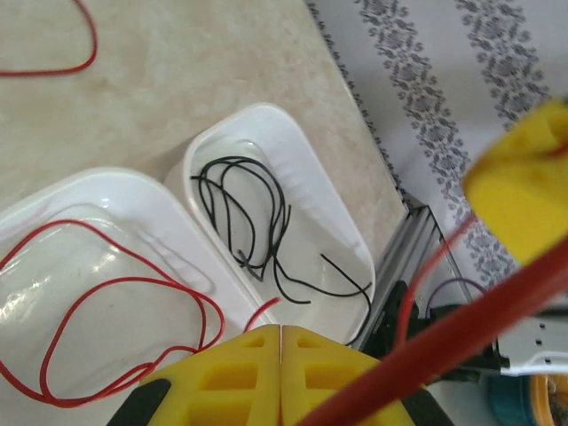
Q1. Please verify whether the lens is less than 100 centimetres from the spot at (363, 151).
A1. yes

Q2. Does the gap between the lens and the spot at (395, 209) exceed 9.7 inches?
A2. yes

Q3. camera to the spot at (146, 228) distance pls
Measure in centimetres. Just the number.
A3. 27.2

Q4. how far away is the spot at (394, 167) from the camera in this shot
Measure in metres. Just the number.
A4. 0.697

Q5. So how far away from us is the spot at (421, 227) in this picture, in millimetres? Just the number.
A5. 660

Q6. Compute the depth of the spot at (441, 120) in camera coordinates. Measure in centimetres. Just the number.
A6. 60.5

